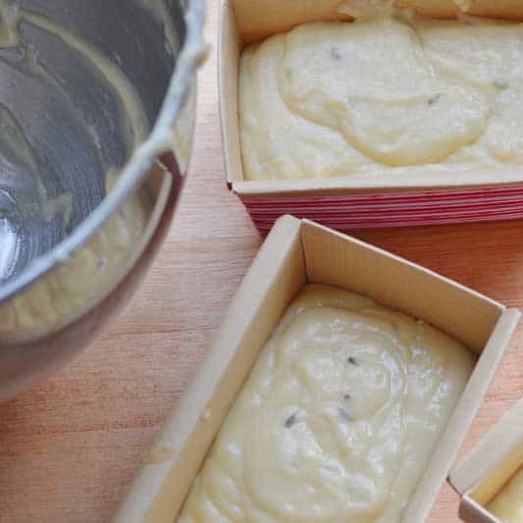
(1) What's the camera's distance to the paper loaf pan near (262, 316)? Use cm.
Solution: 52 centimetres
